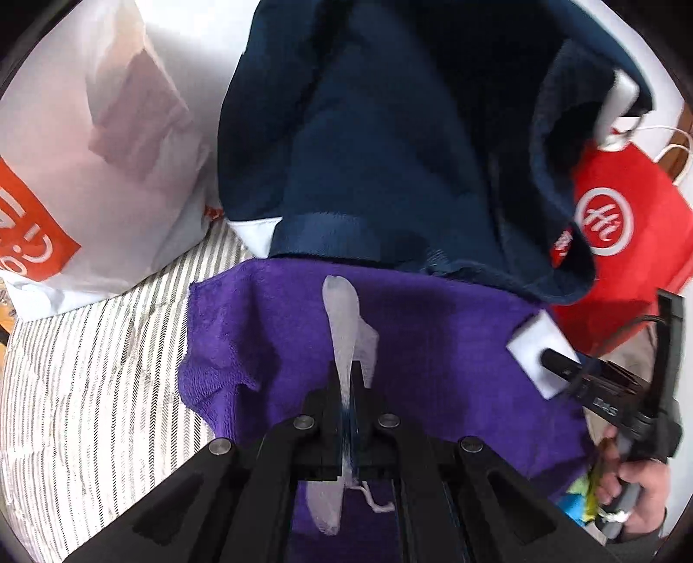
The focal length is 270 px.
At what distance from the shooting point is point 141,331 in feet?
0.51

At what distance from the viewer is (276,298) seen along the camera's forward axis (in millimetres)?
168

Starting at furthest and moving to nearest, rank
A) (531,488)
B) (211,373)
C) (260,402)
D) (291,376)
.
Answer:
1. (291,376)
2. (260,402)
3. (211,373)
4. (531,488)

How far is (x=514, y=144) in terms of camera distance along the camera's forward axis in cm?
17.2

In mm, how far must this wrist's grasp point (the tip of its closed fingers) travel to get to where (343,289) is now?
42

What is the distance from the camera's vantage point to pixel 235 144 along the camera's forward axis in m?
0.15

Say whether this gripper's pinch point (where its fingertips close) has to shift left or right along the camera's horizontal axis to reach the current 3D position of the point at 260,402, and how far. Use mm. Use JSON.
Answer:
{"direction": "left", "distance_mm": 48}

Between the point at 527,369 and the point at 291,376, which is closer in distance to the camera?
the point at 291,376

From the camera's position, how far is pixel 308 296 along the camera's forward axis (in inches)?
6.95

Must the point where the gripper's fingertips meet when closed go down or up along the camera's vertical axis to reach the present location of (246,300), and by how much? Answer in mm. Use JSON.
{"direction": "up", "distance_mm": 35}

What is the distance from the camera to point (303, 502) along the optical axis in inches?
4.90

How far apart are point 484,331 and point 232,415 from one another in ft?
0.76

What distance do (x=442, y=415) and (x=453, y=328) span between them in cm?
8.1

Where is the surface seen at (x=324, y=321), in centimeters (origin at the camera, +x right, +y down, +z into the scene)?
(-1.3, 1.5, 18.5)

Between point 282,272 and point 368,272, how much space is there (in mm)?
61

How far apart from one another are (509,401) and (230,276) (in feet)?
0.87

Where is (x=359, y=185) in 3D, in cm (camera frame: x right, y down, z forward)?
(1.3, -8.9, 19.1)

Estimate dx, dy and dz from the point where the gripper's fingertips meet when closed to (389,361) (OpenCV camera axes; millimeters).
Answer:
(36, 11, 62)

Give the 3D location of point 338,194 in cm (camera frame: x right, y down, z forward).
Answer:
(-0.2, -7.9, 18.6)

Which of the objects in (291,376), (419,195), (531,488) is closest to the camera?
(531,488)

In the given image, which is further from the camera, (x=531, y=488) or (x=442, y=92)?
(x=442, y=92)

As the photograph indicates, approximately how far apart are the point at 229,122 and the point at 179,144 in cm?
3.8

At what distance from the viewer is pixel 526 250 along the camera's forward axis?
22.7 cm

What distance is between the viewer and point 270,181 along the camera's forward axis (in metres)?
0.18

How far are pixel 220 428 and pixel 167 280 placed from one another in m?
0.13

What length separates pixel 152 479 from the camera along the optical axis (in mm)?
107

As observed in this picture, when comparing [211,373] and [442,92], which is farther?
[442,92]
